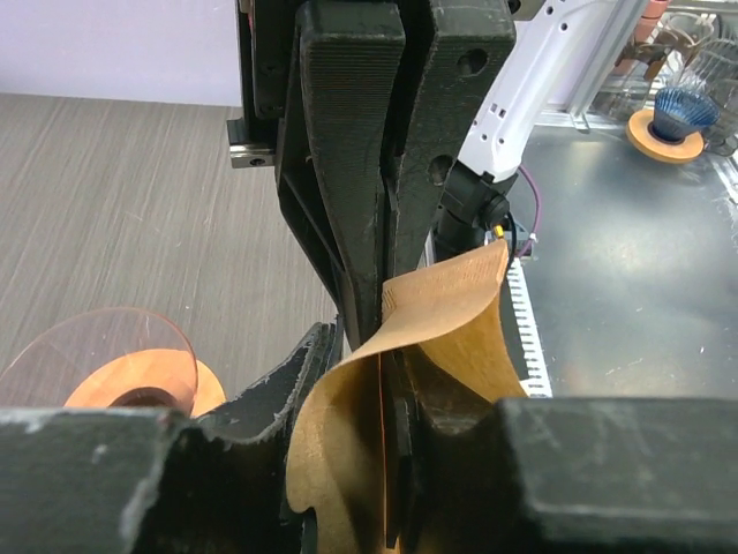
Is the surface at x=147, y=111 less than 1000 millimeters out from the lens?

yep

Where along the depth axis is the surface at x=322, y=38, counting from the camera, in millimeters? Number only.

92

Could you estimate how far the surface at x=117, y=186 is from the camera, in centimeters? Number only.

62.1

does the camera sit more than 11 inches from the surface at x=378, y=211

nope

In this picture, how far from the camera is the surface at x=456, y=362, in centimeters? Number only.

10.9

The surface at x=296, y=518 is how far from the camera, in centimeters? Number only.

6.7

